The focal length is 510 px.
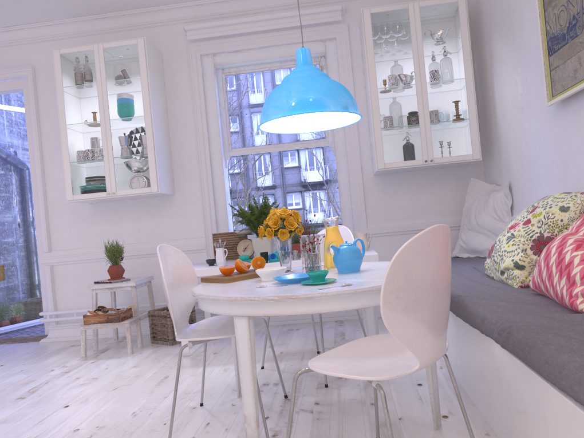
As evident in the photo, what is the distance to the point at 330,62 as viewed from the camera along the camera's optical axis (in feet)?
14.8

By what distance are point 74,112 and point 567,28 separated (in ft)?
12.0

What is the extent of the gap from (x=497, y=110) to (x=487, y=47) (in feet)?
1.71

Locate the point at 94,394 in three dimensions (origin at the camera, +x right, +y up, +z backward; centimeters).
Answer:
(-115, -102, -295)

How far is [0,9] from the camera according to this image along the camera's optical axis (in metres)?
4.34

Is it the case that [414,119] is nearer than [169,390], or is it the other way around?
[169,390]

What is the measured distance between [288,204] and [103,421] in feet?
18.4

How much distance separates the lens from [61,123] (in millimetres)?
4309

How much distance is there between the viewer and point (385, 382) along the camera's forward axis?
268 cm

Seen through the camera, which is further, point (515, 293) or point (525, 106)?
point (525, 106)

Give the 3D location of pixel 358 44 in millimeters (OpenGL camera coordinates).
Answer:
(586, 1534, -4461)

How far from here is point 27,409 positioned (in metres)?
2.79

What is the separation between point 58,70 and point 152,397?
296cm

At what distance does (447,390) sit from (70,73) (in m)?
3.82

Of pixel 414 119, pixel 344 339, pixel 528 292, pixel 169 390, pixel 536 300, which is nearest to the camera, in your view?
pixel 536 300

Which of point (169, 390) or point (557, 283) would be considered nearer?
point (557, 283)

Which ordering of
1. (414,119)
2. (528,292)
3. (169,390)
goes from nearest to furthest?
1. (528,292)
2. (169,390)
3. (414,119)

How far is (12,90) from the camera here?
4.85 m

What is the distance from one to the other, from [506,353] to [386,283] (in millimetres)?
666

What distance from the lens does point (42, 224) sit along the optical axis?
4.73 m

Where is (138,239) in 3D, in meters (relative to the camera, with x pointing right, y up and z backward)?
(-1.40, -0.18, -4.66)

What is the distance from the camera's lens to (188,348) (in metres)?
3.61

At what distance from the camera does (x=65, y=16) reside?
15.1 ft
